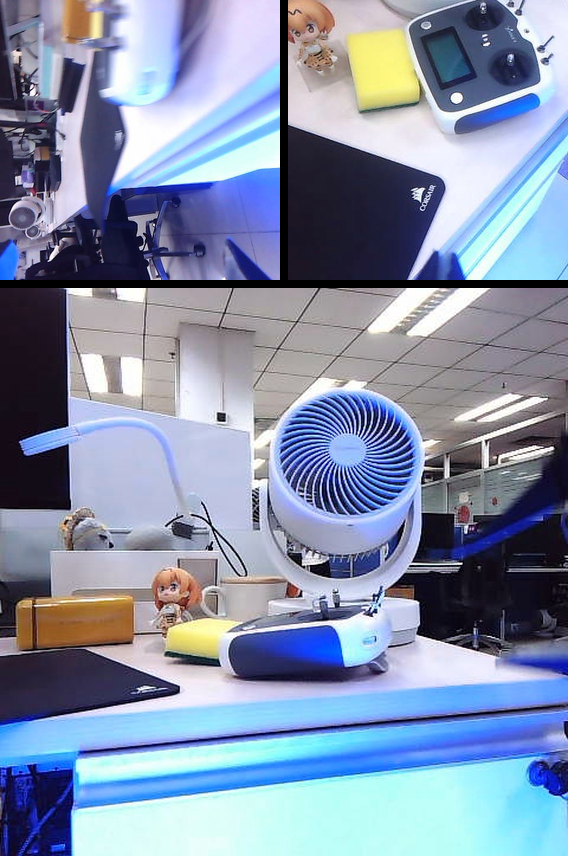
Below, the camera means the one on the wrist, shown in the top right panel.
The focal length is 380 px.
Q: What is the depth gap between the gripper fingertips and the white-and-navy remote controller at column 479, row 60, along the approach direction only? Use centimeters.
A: Around 34.5 centimeters forward.
